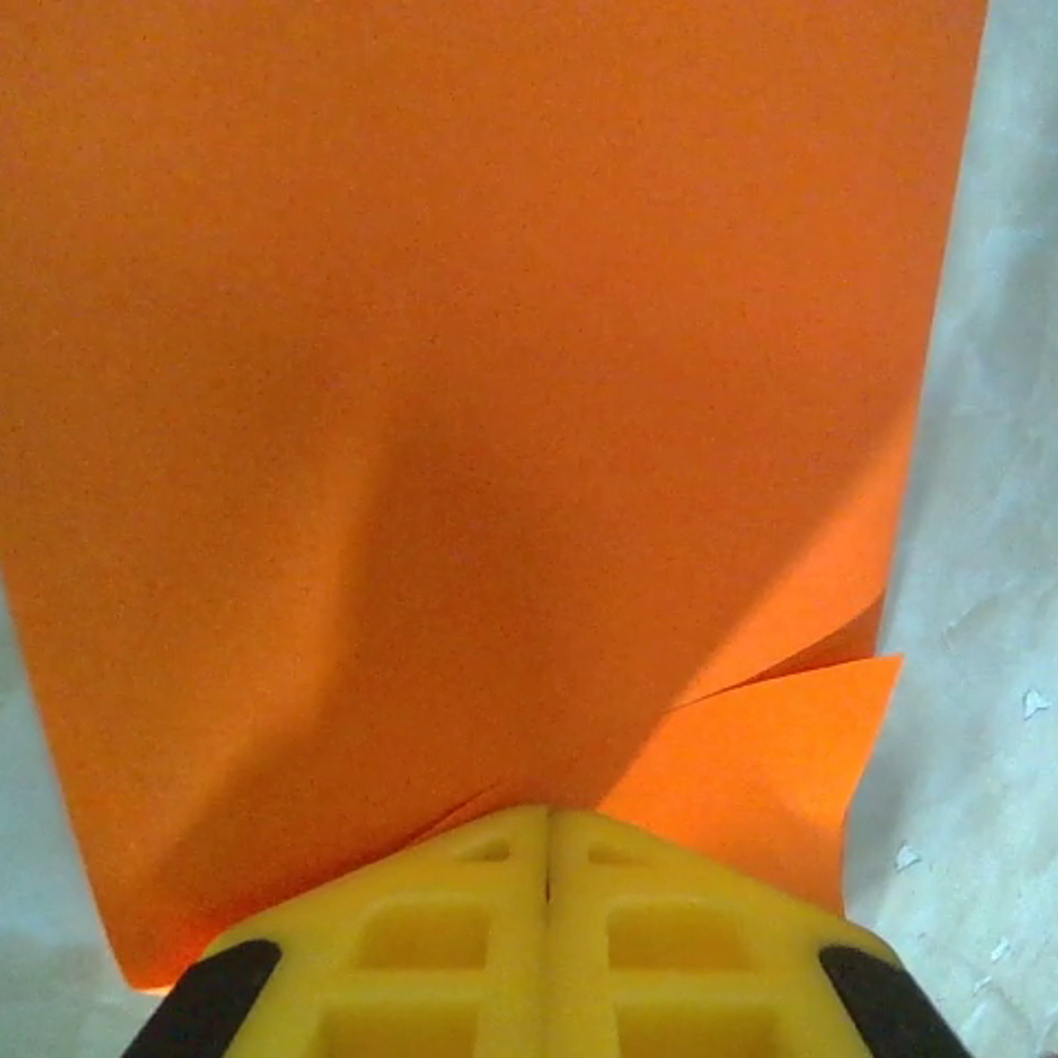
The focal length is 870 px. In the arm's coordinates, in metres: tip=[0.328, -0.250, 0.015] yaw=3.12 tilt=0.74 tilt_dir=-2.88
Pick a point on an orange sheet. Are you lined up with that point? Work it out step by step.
Orange sheet: at (435, 369)
Spot straight below the gripper: (540, 847)
Gap right in the image ≈ -0.013 m
Gap up in the image ≈ 0.052 m
Image right, in the arm's axes = (cos(yaw), sin(yaw)) = (cos(3.12), sin(3.12)) = (-1.000, 0.022)
Image up, in the arm's axes = (-sin(yaw), cos(yaw)) = (-0.022, -1.000)
Move = gap right × image right + gap up × image up = -0.013 × (-1.000, 0.022) + 0.052 × (-0.022, -1.000) = (0.012, -0.052) m
New position = tip + move = (0.328, -0.250) + (0.012, -0.052) = (0.340, -0.302) m
Length of the move = √(0.012² + (-0.052)²) = 0.053 m
Lined up (within 0.02 m)? 0.053 ≥ 0.02, so no
